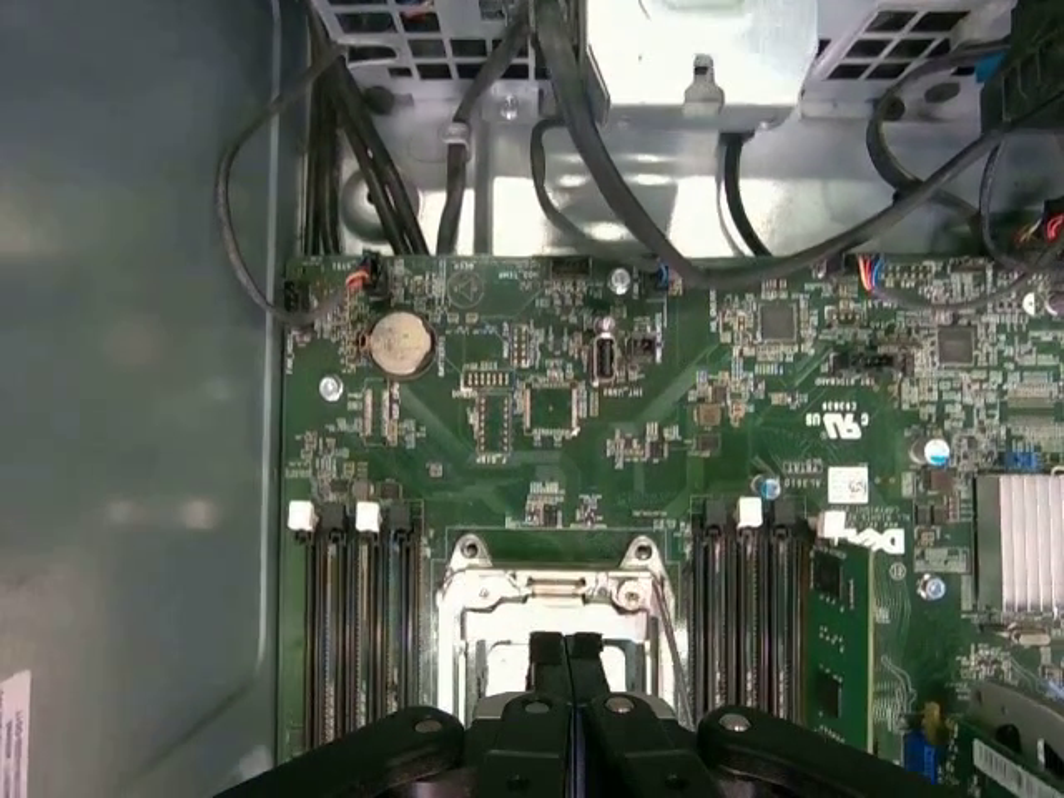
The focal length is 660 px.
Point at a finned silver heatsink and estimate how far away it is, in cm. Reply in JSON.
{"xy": [1021, 507], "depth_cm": 20.2}
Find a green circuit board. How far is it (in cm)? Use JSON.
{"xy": [552, 406], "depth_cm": 21.5}
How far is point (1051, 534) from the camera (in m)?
0.202
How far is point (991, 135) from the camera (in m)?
0.174
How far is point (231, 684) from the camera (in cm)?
18.7
